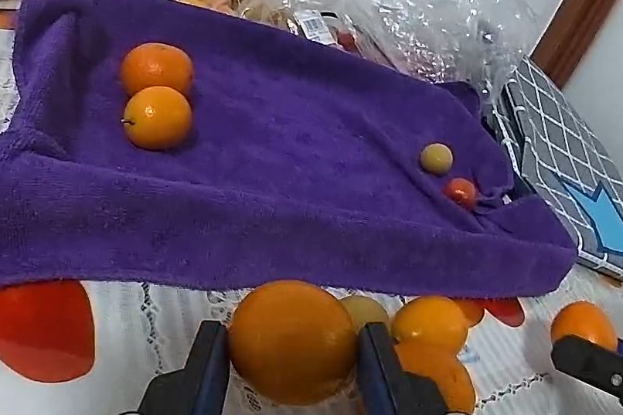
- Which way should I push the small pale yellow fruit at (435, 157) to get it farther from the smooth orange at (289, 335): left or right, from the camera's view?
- Right.
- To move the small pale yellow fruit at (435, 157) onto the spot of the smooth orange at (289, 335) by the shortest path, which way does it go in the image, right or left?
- Left.
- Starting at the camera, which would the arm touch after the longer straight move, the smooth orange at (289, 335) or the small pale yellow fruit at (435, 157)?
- The small pale yellow fruit.
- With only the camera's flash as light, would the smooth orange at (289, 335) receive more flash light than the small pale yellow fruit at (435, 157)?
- Yes.
